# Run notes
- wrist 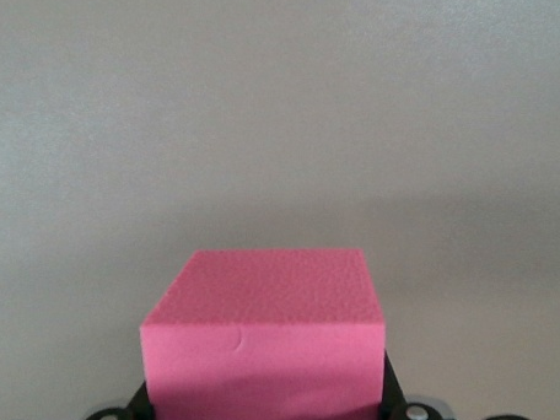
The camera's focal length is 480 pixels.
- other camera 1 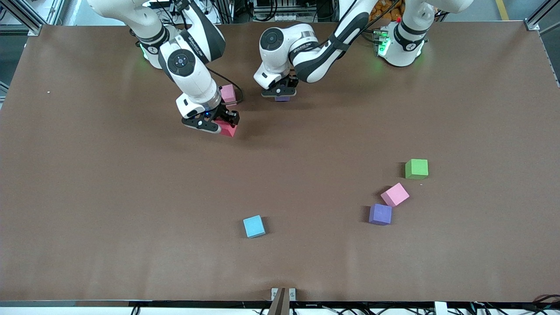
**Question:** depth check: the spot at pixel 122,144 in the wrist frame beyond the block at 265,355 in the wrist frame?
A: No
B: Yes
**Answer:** B: Yes

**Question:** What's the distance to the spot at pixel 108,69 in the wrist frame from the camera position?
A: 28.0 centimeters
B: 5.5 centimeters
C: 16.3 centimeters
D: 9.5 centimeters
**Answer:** A: 28.0 centimeters

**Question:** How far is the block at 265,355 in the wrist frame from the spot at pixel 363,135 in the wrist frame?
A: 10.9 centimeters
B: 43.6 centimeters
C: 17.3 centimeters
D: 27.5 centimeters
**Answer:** C: 17.3 centimeters

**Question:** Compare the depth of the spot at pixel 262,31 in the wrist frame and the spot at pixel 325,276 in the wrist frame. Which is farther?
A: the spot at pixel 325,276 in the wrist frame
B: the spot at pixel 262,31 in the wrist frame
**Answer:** B: the spot at pixel 262,31 in the wrist frame

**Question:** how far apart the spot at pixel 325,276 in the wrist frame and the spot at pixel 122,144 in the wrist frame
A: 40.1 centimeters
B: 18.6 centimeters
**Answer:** B: 18.6 centimeters

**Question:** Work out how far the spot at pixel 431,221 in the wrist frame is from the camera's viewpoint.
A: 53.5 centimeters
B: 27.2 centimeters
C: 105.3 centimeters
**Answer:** B: 27.2 centimeters

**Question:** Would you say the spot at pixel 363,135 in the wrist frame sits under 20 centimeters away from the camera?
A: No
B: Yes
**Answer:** A: No

